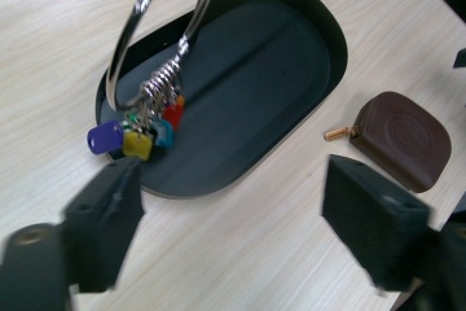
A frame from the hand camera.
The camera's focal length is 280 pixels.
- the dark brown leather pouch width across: 108 mm.
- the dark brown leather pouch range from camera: 304 mm.
